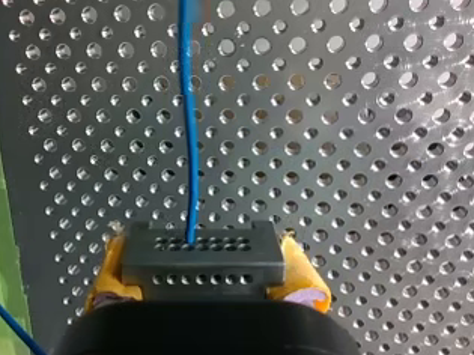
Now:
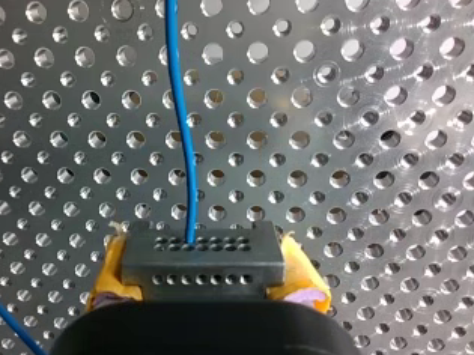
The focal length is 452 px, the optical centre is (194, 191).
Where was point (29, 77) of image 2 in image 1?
[146, 98]
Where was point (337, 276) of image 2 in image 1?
[387, 260]
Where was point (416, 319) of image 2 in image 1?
[452, 297]
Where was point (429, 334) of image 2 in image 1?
[463, 310]
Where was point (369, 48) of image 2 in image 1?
[421, 79]
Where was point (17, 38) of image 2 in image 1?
[140, 68]
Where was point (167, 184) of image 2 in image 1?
[250, 183]
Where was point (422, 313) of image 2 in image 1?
[457, 292]
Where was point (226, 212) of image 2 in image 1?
[297, 206]
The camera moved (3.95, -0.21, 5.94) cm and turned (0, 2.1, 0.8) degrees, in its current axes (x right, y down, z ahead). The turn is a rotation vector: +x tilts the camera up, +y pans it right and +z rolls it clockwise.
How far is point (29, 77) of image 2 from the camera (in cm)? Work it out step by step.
Same point in image 1: (146, 98)
Lens distortion: small
Without the rotation = (146, 98) rotated by (0, -2.1, -0.8) degrees = (128, 98)
Disparity in x = 128 − 29 = 99 px
Pixels from centre = 128 − 194 = -66 px
Depth = (focal length × move right − pixels from centre × move ahead) ÷ disparity = (452 × 3.95 − (-66) × 5.94) ÷ 99 = (1785.4 − (-392.04)) ÷ 99 = 2177.44 ÷ 99 = 22.0 cm
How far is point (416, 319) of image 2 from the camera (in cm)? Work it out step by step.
Same point in image 1: (452, 297)
Lens distortion: small
Without the rotation = (452, 297) rotated by (0, -2.1, -0.8) degrees = (432, 291)
Disparity in y = 291 − 319 = -28 px
Pixels from centre = 291 − 191 = 100 px
Depth = (focal length × move down − pixels from centre × move ahead) ÷ disparity = (452 × (-0.21) − 100 × 5.94) ÷ (-28) = (-94.92 − 594) ÷ (-28) = -688.92 ÷ (-28) = 24.6 cm
